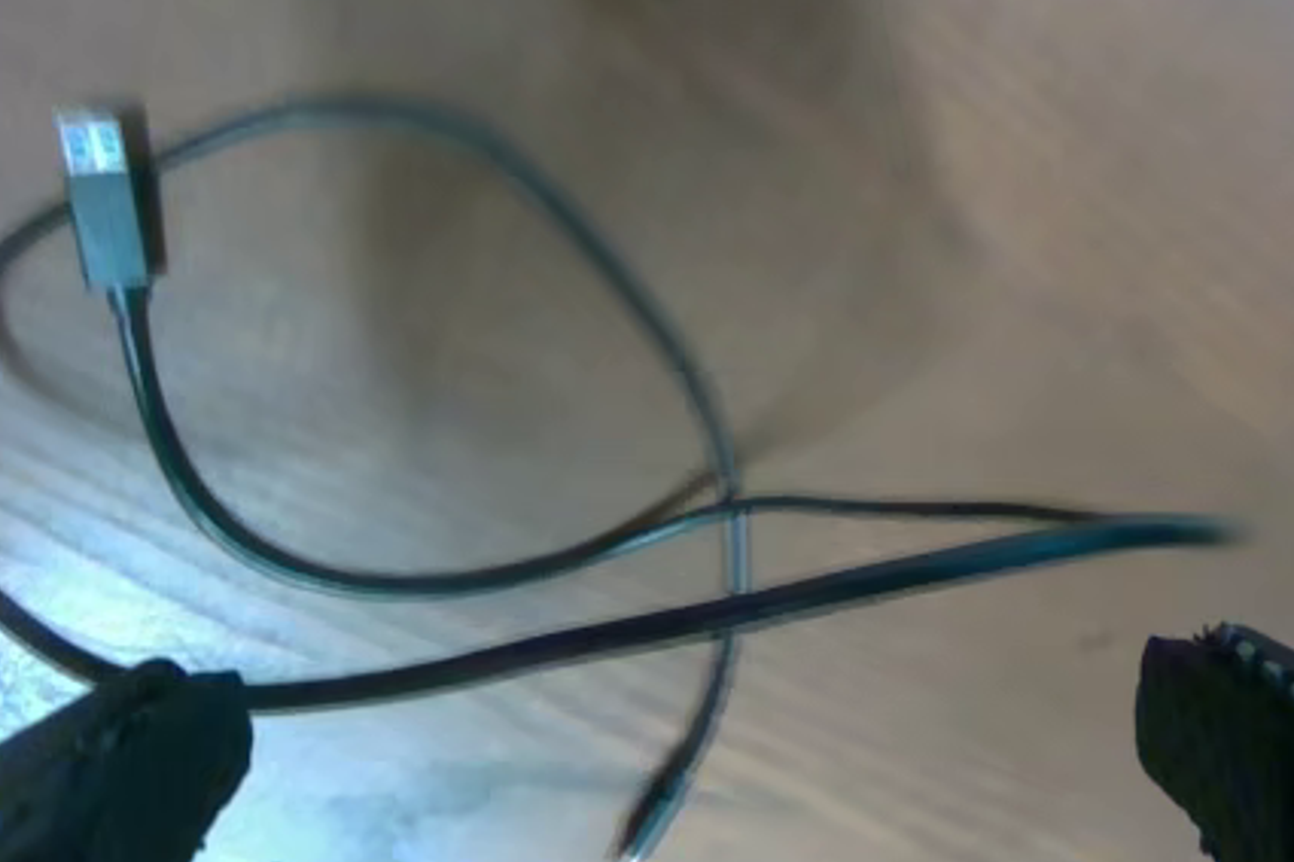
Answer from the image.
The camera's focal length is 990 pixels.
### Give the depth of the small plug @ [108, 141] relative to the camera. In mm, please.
237 millimetres.

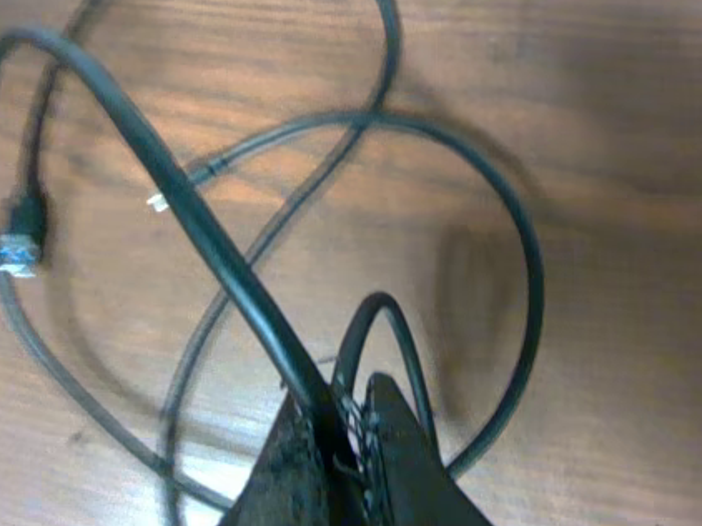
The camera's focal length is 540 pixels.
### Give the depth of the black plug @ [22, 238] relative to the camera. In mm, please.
217 millimetres.

